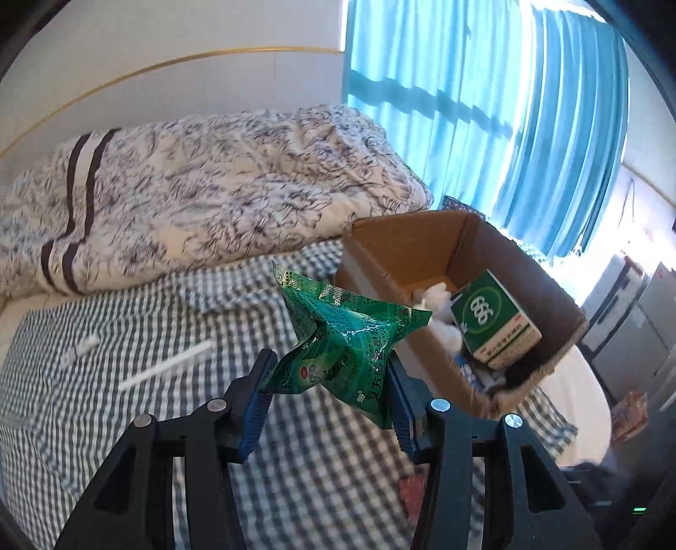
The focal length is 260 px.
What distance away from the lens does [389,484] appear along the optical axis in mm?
222

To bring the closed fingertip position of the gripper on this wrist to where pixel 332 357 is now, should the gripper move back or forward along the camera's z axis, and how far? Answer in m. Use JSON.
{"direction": "back", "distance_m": 0.036}

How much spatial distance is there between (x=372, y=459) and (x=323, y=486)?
0.208 ft

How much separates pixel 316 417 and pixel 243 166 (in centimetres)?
60.3

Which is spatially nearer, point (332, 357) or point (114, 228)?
point (332, 357)

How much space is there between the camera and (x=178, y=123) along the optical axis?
612 millimetres

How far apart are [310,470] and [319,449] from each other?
27mm

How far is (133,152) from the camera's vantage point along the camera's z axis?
0.544 metres

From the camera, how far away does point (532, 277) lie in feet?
0.942

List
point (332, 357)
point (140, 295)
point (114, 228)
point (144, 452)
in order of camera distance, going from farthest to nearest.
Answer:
1. point (114, 228)
2. point (140, 295)
3. point (332, 357)
4. point (144, 452)

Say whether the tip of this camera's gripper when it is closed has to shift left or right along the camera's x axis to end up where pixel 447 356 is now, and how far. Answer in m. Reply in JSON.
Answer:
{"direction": "right", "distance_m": 0.093}

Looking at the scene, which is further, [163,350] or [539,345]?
[163,350]

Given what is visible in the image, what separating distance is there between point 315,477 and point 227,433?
0.764 ft

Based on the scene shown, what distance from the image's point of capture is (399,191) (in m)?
0.554

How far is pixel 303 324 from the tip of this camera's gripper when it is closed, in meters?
0.035

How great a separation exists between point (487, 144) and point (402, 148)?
2.656 ft

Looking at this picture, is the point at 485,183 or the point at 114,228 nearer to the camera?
the point at 114,228

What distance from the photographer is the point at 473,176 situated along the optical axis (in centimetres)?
168.6

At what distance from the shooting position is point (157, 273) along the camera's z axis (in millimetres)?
440

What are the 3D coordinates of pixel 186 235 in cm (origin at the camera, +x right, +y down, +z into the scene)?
(-27.9, -10.6, 45.3)

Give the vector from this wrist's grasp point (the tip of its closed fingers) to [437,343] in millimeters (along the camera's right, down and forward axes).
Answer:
(89, 9, 64)

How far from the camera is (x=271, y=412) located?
0.286m

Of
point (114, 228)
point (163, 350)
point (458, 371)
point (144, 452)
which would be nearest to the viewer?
point (144, 452)

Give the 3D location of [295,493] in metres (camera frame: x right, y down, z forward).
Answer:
(-0.035, 0.217, 0.214)

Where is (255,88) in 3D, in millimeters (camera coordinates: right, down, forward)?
(-331, -909, 885)

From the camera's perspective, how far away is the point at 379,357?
0.094 meters

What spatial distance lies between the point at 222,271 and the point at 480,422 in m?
0.492
